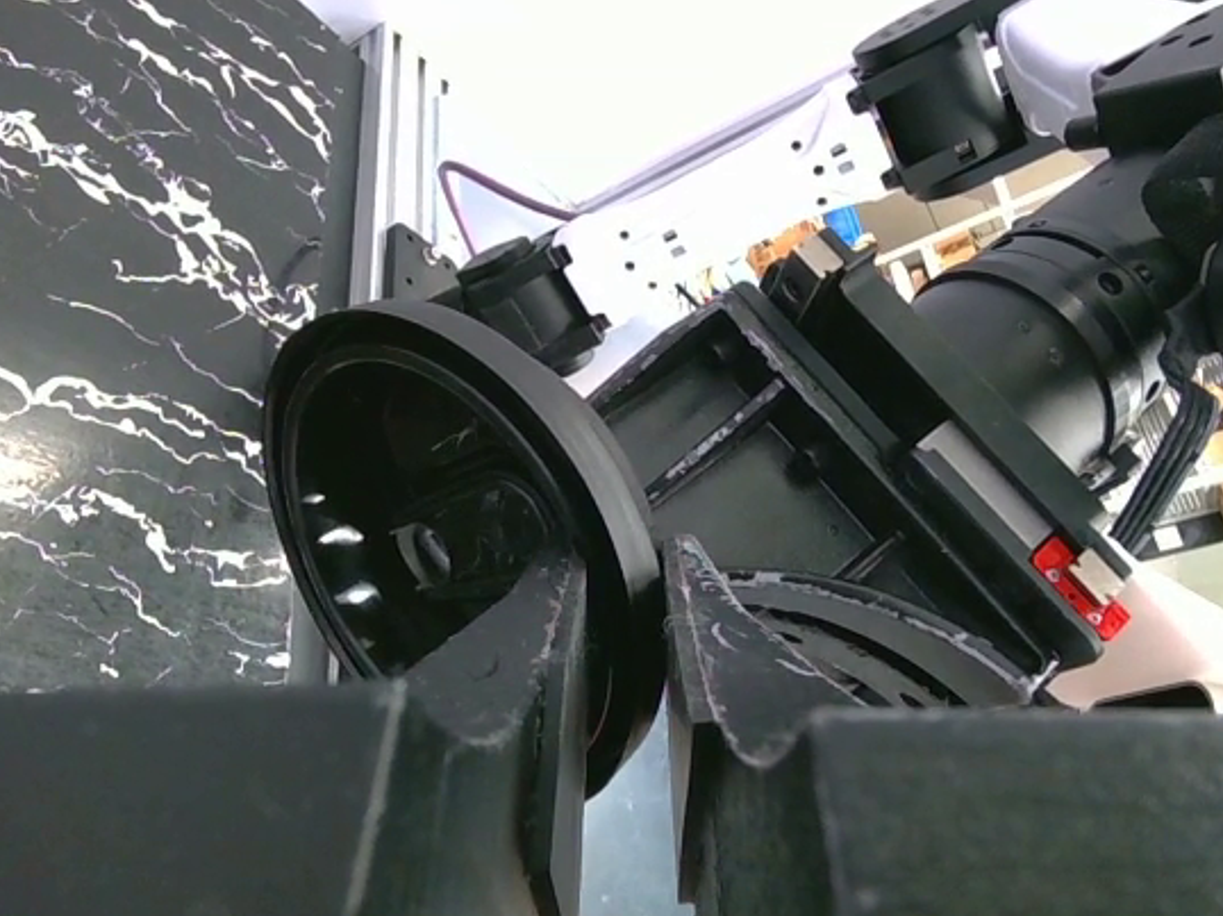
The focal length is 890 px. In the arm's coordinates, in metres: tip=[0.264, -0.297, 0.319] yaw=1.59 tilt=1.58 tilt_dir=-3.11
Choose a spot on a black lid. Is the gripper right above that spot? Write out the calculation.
Black lid: at (448, 537)
Going straight down, the gripper lands at: (375, 640)
Offset right in the image ≈ -0.004 m
Offset up in the image ≈ 0.015 m
Image right, in the arm's axes = (cos(yaw), sin(yaw)) = (cos(1.59), sin(1.59)) = (-0.019, 1.000)
Image up, in the arm's axes = (-sin(yaw), cos(yaw)) = (-1.000, -0.019)
Move = offset right * image right + offset up * image up = -0.004 * (-0.019, 1.000) + 0.015 * (-1.000, -0.019) = (-0.015, -0.004) m
Goal = tip + move = (0.264, -0.297) + (-0.015, -0.004) = (0.249, -0.301) m
Distance to move = sqrt((-0.015)^2 + (-0.004)^2) = 0.016 m
Lined up (within 0.02 m)? 0.016 < 0.02, so yes
